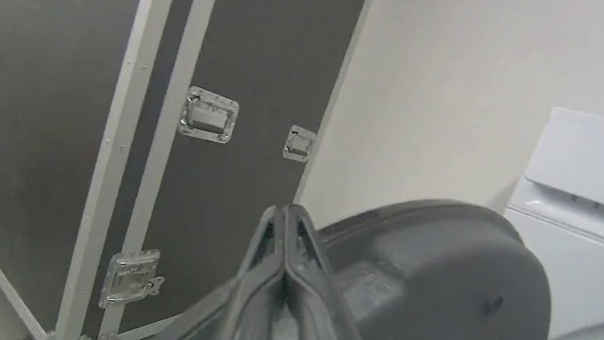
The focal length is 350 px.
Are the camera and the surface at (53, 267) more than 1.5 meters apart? No
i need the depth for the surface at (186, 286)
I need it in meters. Looks like 0.881 meters.
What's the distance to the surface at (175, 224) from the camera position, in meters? The surface at (175, 224) sits about 0.797 meters away.
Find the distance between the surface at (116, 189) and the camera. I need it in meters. It's about 0.657 meters away.
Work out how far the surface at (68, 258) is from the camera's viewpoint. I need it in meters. About 0.677 meters.
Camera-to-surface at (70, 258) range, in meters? Close to 0.671 meters.
